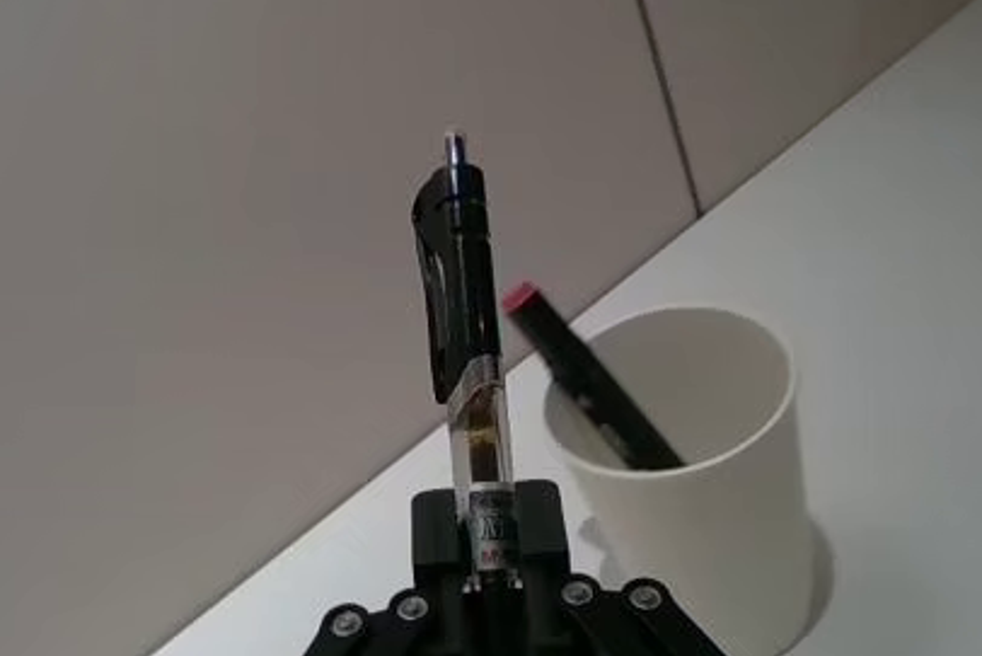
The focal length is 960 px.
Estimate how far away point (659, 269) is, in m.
0.585
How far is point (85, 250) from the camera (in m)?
0.402
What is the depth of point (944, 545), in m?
0.360
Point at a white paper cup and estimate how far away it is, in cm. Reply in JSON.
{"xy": [717, 526], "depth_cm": 29.9}
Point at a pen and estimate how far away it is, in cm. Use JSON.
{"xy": [453, 199], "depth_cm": 18.9}
